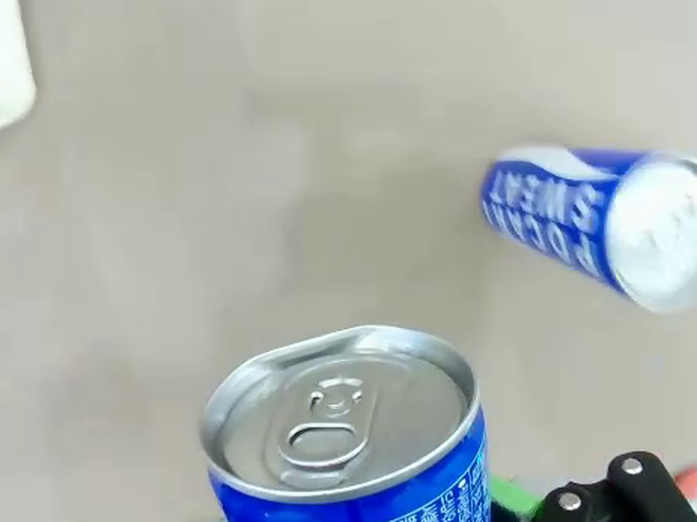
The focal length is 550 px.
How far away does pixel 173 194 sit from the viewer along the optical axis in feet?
0.881

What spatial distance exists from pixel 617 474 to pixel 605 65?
250 millimetres

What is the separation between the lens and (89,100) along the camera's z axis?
254 millimetres

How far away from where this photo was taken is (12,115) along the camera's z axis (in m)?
0.241

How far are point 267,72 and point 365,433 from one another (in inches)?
8.50

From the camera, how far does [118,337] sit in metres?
0.282

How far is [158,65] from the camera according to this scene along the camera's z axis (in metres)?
0.254

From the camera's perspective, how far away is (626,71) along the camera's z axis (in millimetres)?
275

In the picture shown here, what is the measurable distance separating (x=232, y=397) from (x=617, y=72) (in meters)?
0.282

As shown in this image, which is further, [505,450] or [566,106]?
[505,450]

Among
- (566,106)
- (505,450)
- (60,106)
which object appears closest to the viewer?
(60,106)

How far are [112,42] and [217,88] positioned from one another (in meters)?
0.063

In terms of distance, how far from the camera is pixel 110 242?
0.270m

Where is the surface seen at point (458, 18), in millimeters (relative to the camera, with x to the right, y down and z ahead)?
(58, -126, 262)

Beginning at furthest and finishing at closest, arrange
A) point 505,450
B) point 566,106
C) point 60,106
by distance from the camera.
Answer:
point 505,450
point 566,106
point 60,106

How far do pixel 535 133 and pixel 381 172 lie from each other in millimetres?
87

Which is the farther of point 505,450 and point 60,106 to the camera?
point 505,450

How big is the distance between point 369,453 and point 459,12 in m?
0.245

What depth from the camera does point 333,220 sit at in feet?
0.916

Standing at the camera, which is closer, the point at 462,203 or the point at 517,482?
the point at 462,203

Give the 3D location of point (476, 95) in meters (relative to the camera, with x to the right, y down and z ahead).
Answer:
(0.067, -0.087, 0.272)

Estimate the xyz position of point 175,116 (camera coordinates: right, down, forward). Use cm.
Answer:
(-8.7, -7.4, 26.0)

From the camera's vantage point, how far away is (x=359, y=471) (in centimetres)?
8.2
